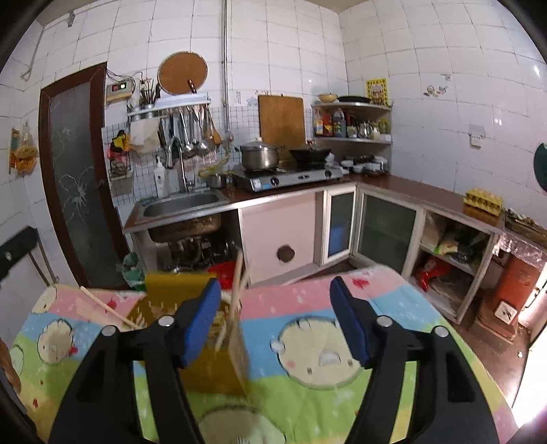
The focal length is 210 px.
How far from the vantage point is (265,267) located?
1.379 meters

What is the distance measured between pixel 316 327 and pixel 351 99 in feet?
6.072

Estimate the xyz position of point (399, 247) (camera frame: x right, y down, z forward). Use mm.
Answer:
(855, 156, 1259)

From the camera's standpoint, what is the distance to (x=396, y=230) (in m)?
1.261

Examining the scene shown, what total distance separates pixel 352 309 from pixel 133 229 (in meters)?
1.039

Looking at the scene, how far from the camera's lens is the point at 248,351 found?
29.9cm

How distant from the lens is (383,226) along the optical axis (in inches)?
53.57

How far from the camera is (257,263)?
132.9 cm

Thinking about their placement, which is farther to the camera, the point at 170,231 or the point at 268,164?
the point at 268,164

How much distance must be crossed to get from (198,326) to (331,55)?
2.460 m

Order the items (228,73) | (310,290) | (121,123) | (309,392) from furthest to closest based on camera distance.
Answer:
(228,73) > (121,123) > (310,290) > (309,392)

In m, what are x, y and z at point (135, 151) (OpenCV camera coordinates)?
(-0.972, -0.511, 1.180)

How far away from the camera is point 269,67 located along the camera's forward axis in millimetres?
1413

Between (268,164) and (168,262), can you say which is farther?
(168,262)

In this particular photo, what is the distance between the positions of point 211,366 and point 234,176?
1324 mm

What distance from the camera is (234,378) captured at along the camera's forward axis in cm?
19.8

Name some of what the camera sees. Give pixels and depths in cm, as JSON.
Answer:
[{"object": "cloth-covered table", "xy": [393, 307], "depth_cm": 33.9}, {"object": "basket", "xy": [219, 372], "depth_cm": 19.3}]

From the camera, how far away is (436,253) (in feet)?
3.308
